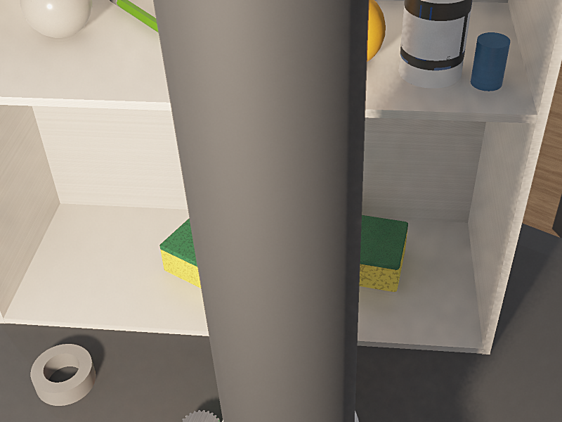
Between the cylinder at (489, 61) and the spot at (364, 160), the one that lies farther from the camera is the spot at (364, 160).
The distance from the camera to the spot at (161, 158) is 0.810 m.
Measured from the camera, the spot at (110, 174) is 0.832 m away.
